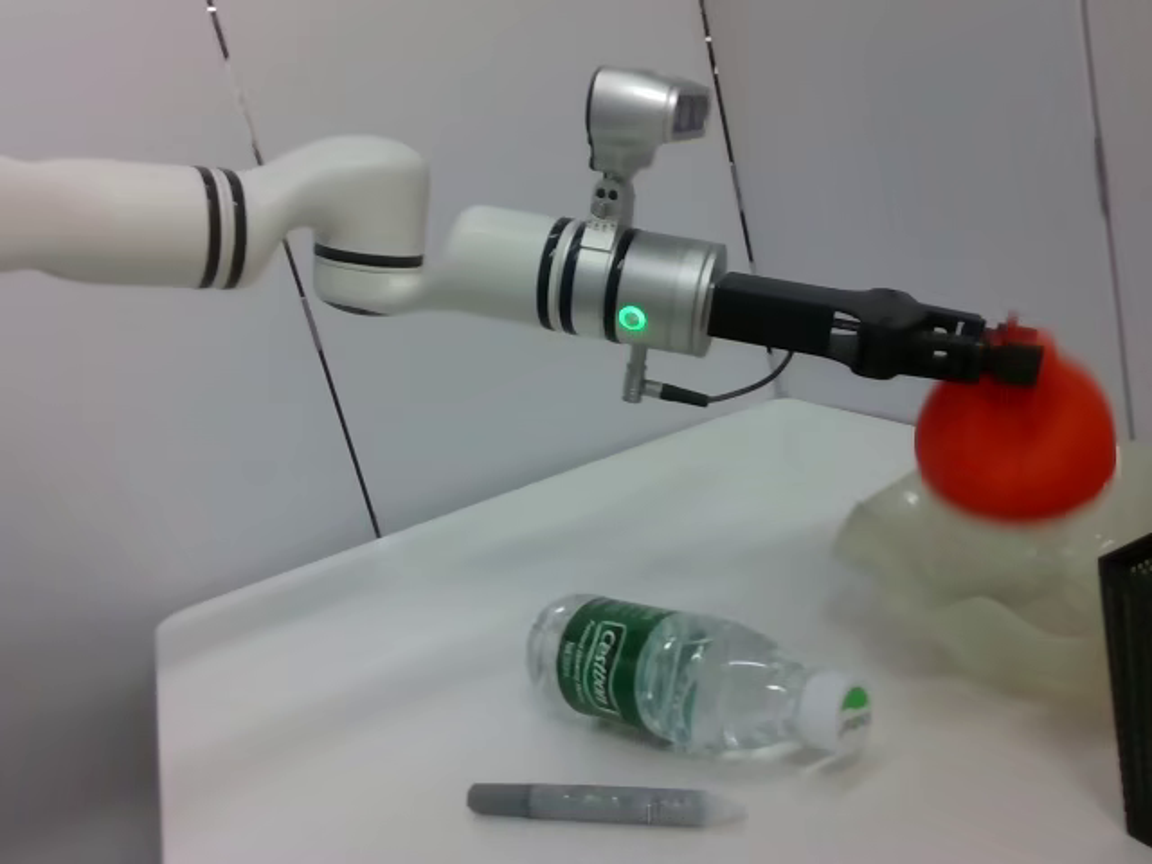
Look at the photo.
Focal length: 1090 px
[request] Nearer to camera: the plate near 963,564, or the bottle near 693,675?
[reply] bottle
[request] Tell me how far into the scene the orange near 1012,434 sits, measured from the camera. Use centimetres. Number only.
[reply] 47.4
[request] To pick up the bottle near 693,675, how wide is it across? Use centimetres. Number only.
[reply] 6.3
